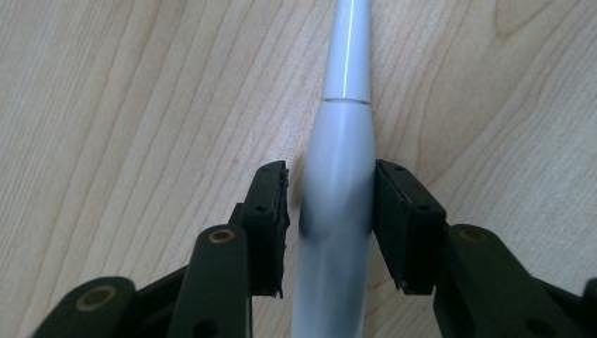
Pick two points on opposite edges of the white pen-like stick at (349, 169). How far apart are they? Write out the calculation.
Actual size: about 1.9 cm
Endpoints: (305, 166), (373, 172)
Size in pixels = sqrt((373 - 305)^2 + (172 - 166)^2) = 68 px
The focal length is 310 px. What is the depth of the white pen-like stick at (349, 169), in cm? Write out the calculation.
Distance = focal length * actual size / size in pixels = 310 * 1.9 / 68 = 8.7 cm
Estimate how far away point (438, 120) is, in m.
0.105
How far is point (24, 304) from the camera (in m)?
0.152
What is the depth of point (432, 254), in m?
0.072
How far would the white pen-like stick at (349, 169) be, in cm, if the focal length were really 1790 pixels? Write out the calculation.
Distance = focal length * actual size / size in pixels = 1790 * 1.9 / 68 = 50.0 cm
